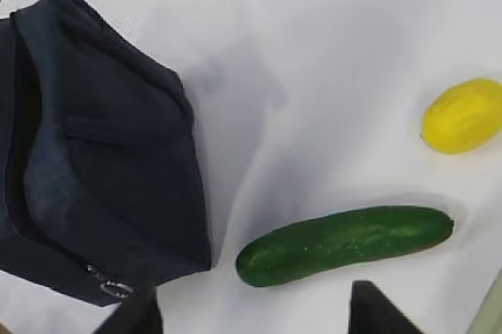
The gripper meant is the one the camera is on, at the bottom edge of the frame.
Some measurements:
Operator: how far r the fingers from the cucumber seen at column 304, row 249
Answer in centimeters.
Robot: roughly 32.4 cm
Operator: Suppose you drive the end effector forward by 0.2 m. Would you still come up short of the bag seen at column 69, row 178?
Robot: yes
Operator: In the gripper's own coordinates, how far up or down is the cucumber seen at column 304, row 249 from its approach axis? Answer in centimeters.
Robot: 14.2 cm down
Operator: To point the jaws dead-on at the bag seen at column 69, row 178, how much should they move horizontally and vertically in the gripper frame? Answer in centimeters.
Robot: 11.1 cm to the left / 6.6 cm down
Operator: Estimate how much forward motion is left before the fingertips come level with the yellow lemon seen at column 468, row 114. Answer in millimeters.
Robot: roughly 303 mm
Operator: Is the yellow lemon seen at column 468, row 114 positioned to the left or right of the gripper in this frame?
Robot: right
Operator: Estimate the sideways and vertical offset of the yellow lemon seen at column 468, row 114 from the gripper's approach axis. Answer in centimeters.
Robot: 16.3 cm to the right / 4.1 cm down
